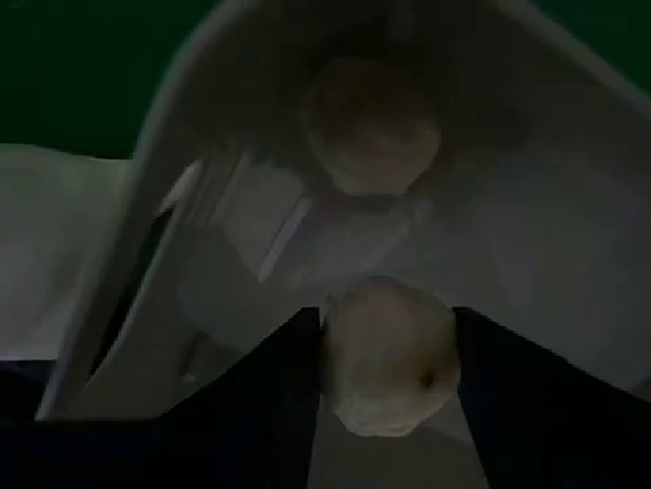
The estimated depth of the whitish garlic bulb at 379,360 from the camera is 91 mm.
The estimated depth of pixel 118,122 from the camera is 141 mm.
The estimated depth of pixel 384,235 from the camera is 163 mm.
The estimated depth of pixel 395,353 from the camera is 91 mm.
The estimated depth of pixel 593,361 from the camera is 202 mm.
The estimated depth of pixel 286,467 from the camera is 69 mm.
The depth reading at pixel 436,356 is 93 mm.
